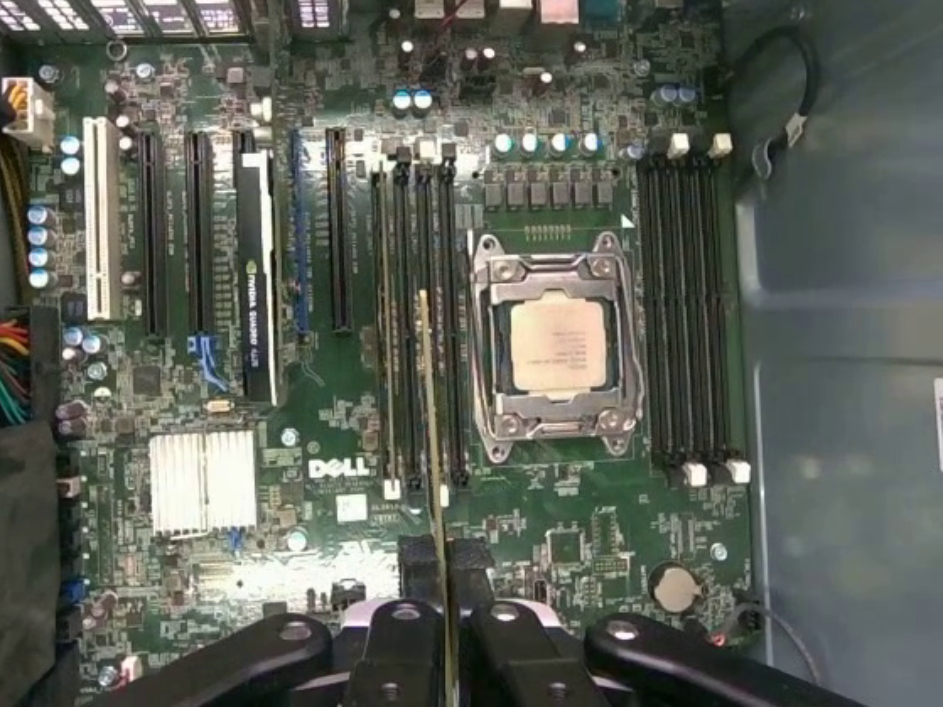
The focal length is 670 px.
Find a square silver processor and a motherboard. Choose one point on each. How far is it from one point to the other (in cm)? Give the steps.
Square silver processor: at (555, 356), depth ≈ 29.8 cm
Motherboard: at (344, 277), depth ≈ 29.6 cm
Offset in the image plane ≈ 10.0 cm
Depth offset = 29.8 - 29.6 = 0.2 cm
Distance = √(offset in the image plane² + depth offset²) = √(10.0² + 0.2²) = 10.0 cm
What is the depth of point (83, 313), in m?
0.285
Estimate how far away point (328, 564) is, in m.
0.295
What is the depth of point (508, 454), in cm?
30.3
